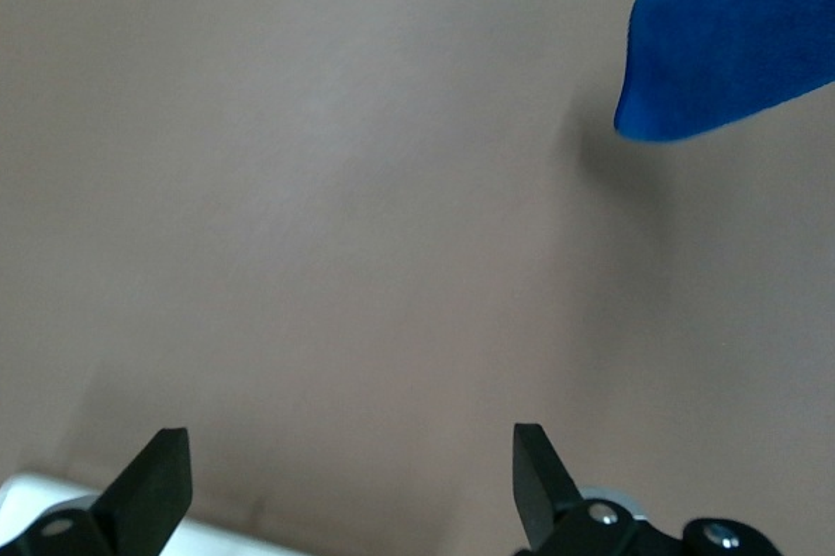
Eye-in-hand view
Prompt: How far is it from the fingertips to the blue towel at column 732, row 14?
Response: 10.6 in

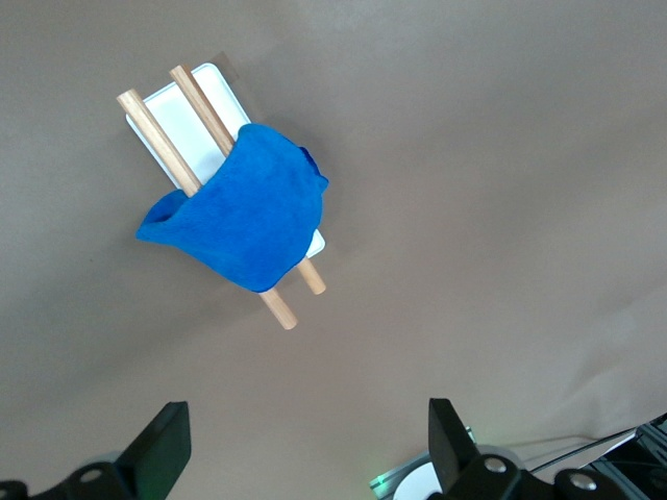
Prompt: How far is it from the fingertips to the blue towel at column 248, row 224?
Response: 8.1 in

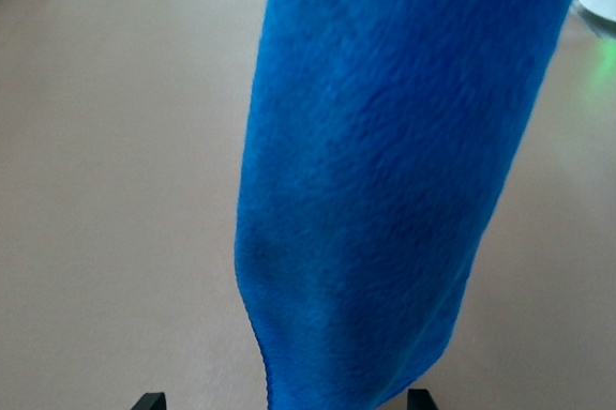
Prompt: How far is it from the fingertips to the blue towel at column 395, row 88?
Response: 4.9 in

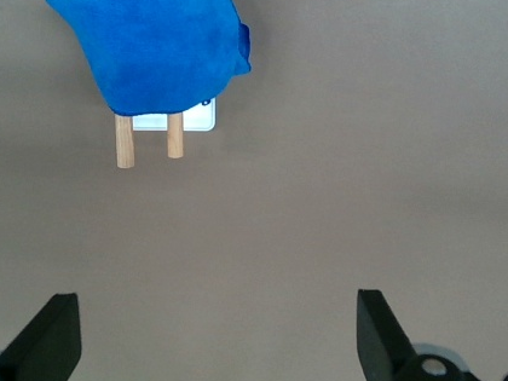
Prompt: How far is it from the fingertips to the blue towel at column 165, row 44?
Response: 10.6 in

